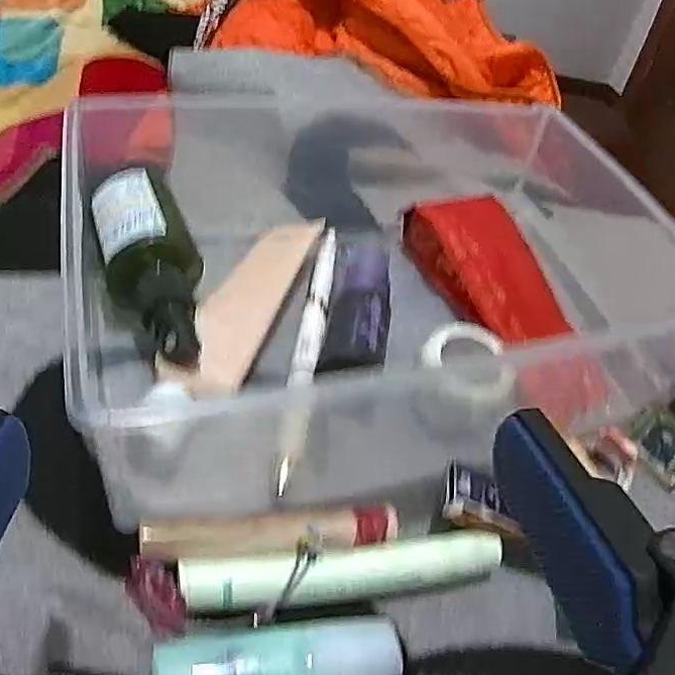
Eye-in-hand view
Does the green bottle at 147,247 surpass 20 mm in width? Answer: Yep
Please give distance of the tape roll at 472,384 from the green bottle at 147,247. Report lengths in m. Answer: 0.132 m
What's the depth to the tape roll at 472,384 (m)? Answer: About 0.170 m from the camera.
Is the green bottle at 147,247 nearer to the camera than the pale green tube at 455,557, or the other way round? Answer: The pale green tube, it seems.
